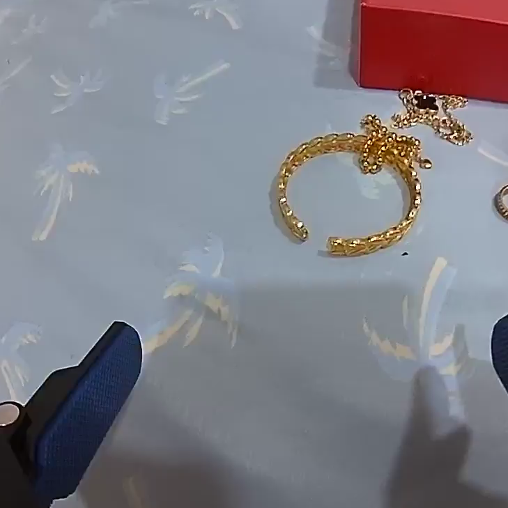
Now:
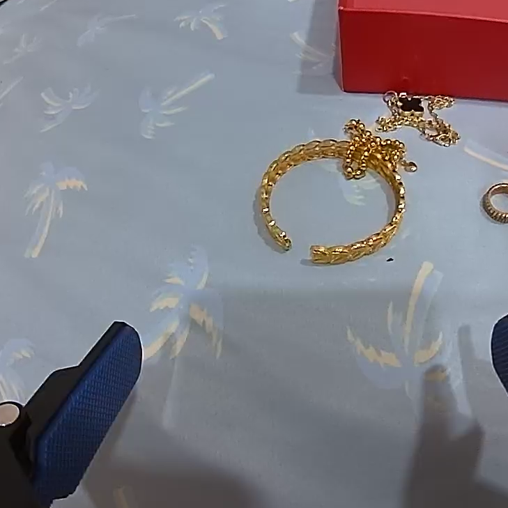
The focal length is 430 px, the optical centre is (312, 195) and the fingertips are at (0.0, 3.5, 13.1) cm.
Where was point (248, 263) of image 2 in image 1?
[264, 253]
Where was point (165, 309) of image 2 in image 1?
[179, 297]
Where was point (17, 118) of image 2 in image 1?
[26, 98]
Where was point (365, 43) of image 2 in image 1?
[382, 40]
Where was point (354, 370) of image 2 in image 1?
[369, 362]
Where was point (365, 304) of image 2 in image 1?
[381, 296]
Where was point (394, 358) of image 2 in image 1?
[409, 351]
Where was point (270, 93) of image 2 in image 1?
[286, 85]
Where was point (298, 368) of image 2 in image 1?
[314, 359]
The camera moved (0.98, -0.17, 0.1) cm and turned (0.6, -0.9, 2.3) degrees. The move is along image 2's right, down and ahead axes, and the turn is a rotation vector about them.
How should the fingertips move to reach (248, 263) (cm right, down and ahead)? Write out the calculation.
Same point in image 1: (264, 253)
Lens distortion: small
Corrected for the turn = (264, 253) rotated by (-0.6, 0.9, -2.3) degrees = (273, 259)
Parallax in x = 273 - 248 = 25 px
Pixels from centre = 273 - 312 = -39 px
Depth = (focal length * move right - pixels from centre * move ahead) / parallax = (430 * 0.98 - (-39) * 0.1) / 25 = (421.4 - (-3.9)) / 25 = 425.3 / 25 = 17.0 cm
Right of the camera = (x - centre x) * depth / focal length = (248 - 312) * 17.0 / 430 = -2.5 cm
Down from the camera = (y - centre y) * depth / focal length = (263 - 195) * 17.0 / 430 = 2.7 cm
From the fingertips = (right, down, depth) - fingertips = (-2.5, 2.7, 17.0) - (0.0, 3.5, 13.1) = (-2.5, -0.8, 3.9) cm
Between the fingers? no
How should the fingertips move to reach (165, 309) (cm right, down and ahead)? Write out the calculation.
Same point in image 1: (179, 297)
Lens distortion: too large to triangulate
Depth by eye: about 15.3 cm
Right of the camera: about -5.6 cm
Down from the camera: about 4.3 cm
From the fingertips = (right, down, depth) - fingertips = (-5.6, 4.3, 15.3) - (0.0, 3.5, 13.1) = (-5.6, 0.8, 2.2) cm
Between the fingers? no
